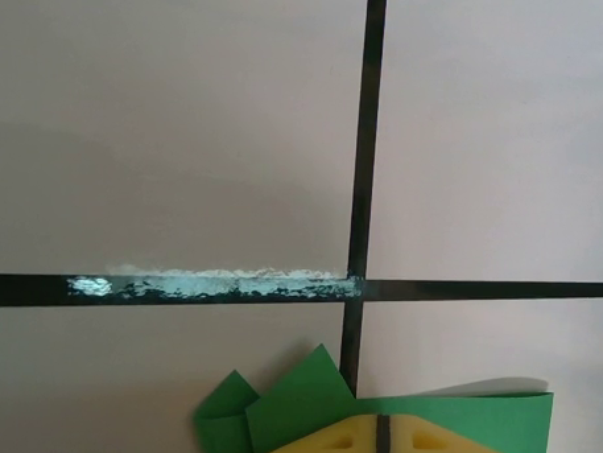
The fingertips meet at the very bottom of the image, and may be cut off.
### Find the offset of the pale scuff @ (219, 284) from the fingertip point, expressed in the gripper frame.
Left 0.024 m, up 0.033 m and back 0.002 m.

